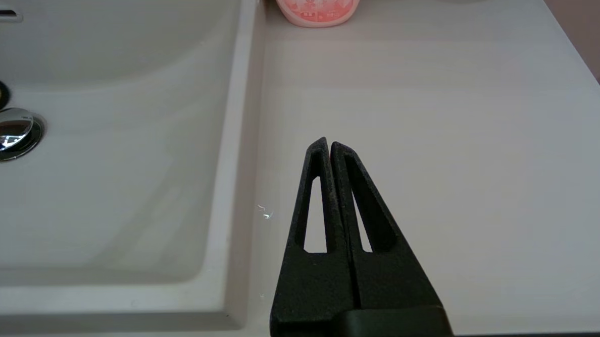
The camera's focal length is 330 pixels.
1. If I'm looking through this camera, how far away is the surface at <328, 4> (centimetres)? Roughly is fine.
Approximately 37 centimetres.
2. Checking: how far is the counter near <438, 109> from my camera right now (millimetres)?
Approximately 331 millimetres.
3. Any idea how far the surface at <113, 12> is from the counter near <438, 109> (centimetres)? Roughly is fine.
Just about 37 centimetres.
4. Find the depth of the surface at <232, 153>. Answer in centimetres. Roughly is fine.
The surface at <232, 153> sits about 25 centimetres away.
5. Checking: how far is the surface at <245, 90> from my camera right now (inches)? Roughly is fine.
About 11 inches.
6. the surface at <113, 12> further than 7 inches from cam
yes
